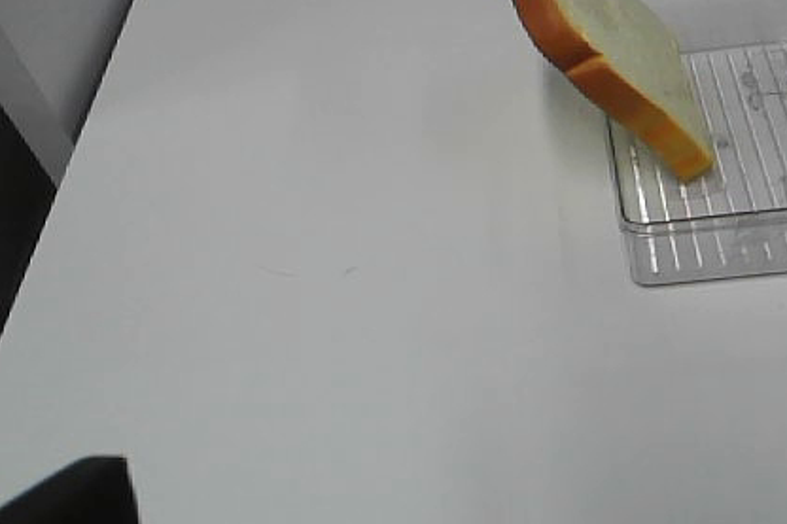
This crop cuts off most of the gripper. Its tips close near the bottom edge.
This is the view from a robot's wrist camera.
**Question:** Horizontal and vertical move so the jaws point at the bread slice at pixel <585, 19>? Answer in m.
**Answer:** Right by 0.04 meters, up by 0.03 meters

**Question:** You're looking through the wrist camera. How would you move to aim straight at the crust at pixel <536, 4>? Answer in m.
**Answer:** Right by 0.02 meters, up by 0.04 meters

**Question:** how much further does the gripper need to advance to be level with the bread slice at pixel <585, 19>
Answer in m.
**Answer:** About 0.34 meters

